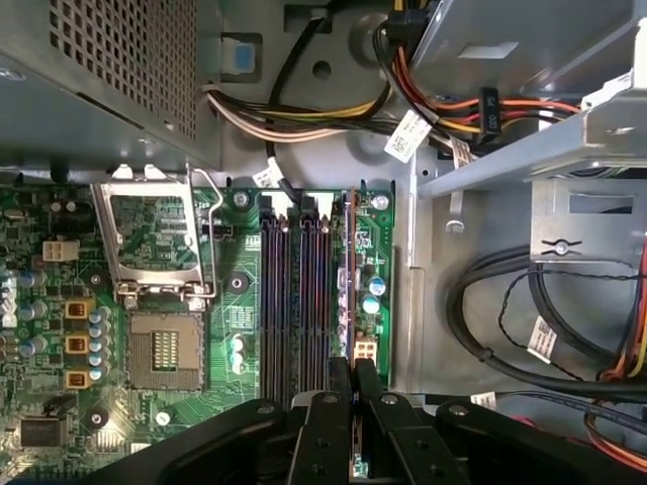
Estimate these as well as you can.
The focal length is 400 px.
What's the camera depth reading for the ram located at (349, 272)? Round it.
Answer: 8 inches
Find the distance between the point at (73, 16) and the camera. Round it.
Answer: 4 inches
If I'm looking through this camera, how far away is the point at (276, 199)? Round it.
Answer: 8 inches
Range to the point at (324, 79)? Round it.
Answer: 8 inches
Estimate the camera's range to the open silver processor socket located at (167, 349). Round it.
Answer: 8 inches
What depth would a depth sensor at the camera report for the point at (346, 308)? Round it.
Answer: 8 inches
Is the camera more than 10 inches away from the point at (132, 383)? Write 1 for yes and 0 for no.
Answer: 0
